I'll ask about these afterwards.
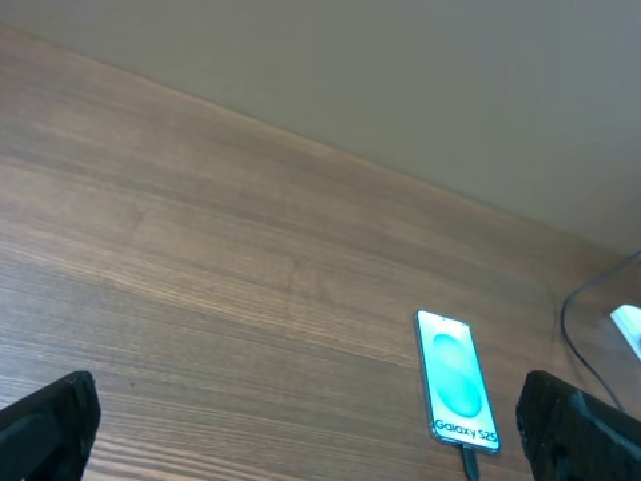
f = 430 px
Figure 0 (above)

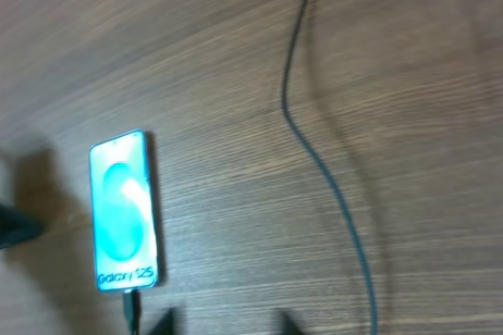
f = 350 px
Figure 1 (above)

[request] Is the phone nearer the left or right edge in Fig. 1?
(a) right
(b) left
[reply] b
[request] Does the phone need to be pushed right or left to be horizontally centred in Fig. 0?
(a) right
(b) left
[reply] b
